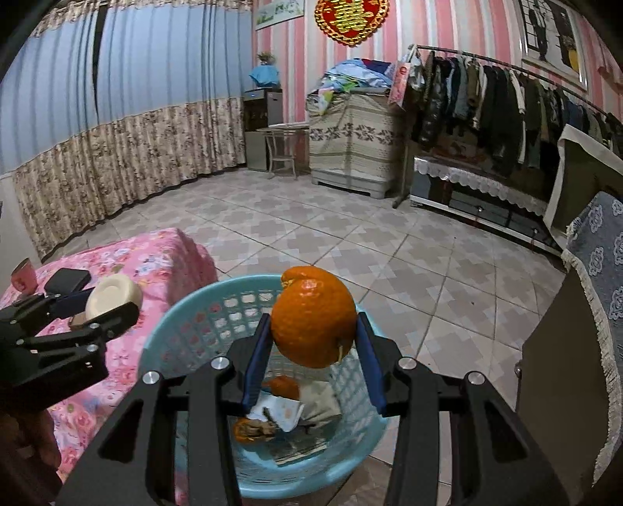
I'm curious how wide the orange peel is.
around 40 millimetres
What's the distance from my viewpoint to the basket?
around 247 millimetres
